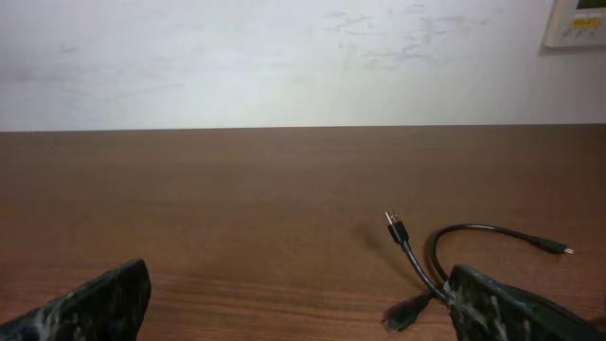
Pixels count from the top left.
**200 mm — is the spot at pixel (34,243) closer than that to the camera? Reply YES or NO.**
NO

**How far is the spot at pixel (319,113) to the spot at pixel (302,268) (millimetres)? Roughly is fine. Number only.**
377

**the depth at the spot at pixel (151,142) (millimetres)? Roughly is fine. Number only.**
623

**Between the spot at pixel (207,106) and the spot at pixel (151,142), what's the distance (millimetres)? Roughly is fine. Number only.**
134

